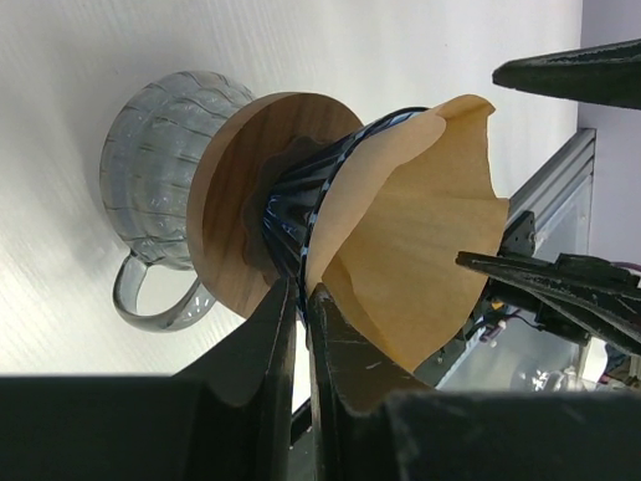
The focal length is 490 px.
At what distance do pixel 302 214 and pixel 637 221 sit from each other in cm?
79.1

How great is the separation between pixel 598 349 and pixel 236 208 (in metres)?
0.77

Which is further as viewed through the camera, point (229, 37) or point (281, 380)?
point (229, 37)

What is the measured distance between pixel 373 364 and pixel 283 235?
0.09 meters

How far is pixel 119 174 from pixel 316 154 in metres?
0.11

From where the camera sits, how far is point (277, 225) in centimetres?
17.8

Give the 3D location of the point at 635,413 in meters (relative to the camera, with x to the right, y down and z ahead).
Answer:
(0.021, 0.012, 0.034)

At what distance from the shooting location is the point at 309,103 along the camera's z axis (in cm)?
19.1

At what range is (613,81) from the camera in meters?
0.15

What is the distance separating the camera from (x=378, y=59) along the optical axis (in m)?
0.37

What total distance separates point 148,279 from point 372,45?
23.4cm

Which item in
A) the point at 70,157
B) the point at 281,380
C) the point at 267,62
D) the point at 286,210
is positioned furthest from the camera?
the point at 267,62

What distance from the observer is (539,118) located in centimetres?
60.2

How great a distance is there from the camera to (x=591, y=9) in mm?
630

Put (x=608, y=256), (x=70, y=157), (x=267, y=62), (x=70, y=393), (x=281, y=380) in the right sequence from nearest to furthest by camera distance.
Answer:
(x=70, y=393) < (x=281, y=380) < (x=70, y=157) < (x=267, y=62) < (x=608, y=256)

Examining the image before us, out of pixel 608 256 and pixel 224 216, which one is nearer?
pixel 224 216

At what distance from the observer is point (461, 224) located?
7.63 inches

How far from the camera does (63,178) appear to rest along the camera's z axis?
0.23 meters

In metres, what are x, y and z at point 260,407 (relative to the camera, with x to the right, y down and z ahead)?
(-0.008, 0.021, 0.061)

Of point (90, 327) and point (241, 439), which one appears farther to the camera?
point (90, 327)

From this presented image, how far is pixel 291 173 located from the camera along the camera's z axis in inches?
7.14

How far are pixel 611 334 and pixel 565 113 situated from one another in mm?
570

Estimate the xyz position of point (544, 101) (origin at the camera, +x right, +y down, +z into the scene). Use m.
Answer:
(0.274, -0.170, 0.601)
